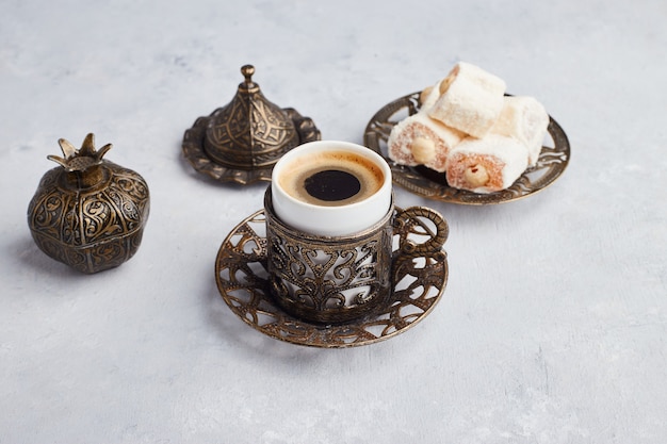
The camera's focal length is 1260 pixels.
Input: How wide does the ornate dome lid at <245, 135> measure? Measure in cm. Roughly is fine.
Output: Approximately 8 cm.
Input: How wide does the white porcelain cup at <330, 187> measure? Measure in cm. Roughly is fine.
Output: Approximately 6 cm.
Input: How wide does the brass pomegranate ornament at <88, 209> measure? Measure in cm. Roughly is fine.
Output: Approximately 6 cm.
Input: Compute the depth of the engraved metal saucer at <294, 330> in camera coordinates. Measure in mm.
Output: Approximately 617 mm.
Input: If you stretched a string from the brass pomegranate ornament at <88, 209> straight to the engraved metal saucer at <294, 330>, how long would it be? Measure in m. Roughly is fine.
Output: Approximately 0.12 m.
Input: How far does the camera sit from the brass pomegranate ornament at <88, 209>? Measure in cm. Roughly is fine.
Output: Approximately 64 cm.
